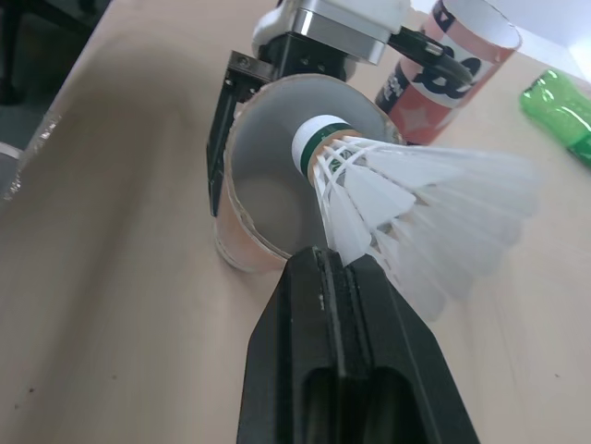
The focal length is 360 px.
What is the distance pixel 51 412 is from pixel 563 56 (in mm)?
974

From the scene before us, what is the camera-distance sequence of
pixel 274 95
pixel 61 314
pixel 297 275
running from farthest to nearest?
1. pixel 61 314
2. pixel 274 95
3. pixel 297 275

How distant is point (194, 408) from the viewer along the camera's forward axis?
0.655 feet

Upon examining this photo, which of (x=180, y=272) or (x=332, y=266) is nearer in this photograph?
(x=332, y=266)

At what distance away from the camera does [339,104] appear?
14.1cm

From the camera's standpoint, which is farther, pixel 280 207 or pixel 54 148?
pixel 54 148

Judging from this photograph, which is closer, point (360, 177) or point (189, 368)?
point (360, 177)

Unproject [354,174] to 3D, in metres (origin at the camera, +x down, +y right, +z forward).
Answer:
(-0.013, 0.016, 0.098)

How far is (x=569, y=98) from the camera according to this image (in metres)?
0.482

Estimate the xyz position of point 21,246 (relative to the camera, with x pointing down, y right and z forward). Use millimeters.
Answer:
(13, -161, 211)

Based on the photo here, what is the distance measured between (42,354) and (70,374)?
1.8 cm

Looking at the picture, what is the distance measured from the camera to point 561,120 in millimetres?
482

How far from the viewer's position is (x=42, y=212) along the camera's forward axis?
0.226 metres

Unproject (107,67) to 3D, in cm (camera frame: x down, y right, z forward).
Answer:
(-13.3, -15.9, 30.4)

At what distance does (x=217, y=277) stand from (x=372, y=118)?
0.501ft

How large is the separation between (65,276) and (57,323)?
28 mm

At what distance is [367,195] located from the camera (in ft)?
0.315

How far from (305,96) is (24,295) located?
0.614ft

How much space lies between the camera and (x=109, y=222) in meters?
0.237

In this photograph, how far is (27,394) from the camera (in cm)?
17.8

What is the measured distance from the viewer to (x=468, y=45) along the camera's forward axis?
243 millimetres

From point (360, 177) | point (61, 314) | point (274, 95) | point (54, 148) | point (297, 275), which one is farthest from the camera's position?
point (54, 148)

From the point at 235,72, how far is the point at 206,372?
16.8 cm
